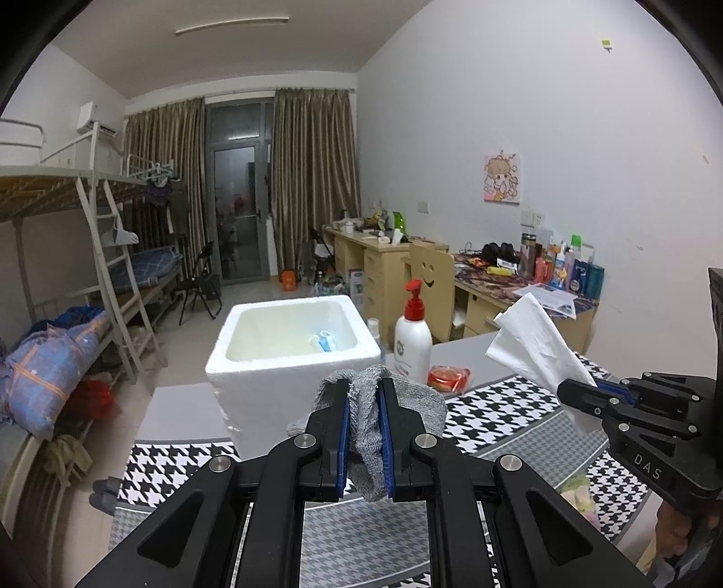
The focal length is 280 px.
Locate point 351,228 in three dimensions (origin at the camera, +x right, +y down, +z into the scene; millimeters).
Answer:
(-122, -881, 2727)

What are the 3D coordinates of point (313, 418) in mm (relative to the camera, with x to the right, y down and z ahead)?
(-18, 37, 94)

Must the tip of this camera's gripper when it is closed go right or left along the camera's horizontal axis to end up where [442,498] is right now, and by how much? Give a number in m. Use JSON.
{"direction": "right", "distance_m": 0.020}

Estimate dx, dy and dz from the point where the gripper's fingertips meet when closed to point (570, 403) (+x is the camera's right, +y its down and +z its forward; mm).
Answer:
(145, 27, 17)

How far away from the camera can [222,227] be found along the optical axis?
334.9 cm

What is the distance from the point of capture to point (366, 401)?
4.05 inches

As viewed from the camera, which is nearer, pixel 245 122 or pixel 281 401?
pixel 281 401

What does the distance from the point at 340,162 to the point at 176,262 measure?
2514mm

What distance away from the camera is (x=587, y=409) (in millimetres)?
130

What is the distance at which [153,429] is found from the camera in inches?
13.05

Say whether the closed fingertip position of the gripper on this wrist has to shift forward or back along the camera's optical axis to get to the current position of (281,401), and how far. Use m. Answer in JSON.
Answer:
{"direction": "forward", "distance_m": 0.128}

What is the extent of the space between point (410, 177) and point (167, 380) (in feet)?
8.682

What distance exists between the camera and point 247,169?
318.7cm

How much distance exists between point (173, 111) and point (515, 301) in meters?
4.299

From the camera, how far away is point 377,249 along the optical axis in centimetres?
187.4

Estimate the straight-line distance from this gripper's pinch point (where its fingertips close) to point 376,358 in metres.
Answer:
0.136

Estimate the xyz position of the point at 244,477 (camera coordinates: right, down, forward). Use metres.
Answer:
(-0.035, 0.047, 0.066)

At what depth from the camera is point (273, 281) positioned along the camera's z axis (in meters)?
3.742

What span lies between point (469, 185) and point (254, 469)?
2.001 metres

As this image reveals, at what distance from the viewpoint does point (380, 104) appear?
256.3cm

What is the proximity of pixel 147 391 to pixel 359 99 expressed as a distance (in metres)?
4.158

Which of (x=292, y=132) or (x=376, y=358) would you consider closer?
(x=376, y=358)

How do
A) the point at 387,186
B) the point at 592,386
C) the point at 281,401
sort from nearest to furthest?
the point at 592,386 < the point at 281,401 < the point at 387,186

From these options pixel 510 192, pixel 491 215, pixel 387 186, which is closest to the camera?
pixel 510 192

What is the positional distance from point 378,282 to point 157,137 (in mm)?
3568

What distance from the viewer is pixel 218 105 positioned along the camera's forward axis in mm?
2592

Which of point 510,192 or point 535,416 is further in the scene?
point 510,192
